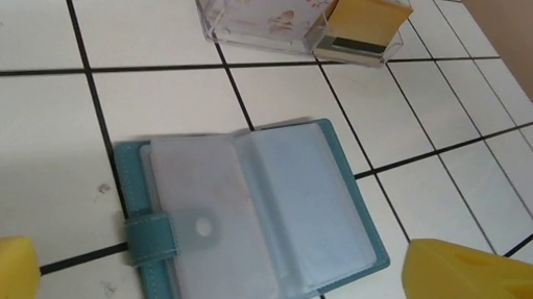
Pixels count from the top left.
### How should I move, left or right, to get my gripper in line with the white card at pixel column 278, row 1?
right

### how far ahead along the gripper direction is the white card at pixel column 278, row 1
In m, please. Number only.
0.240

